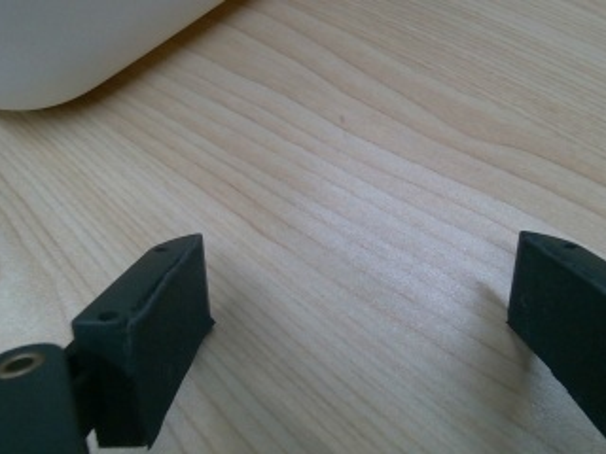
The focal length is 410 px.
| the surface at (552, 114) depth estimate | 0.14 m |
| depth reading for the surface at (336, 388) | 0.10 m |
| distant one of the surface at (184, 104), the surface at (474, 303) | The surface at (184, 104) |
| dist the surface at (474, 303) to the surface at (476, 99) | 0.08 m |
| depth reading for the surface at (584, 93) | 0.14 m |
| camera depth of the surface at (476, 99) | 0.14 m |
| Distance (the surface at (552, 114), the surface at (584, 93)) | 0.02 m |
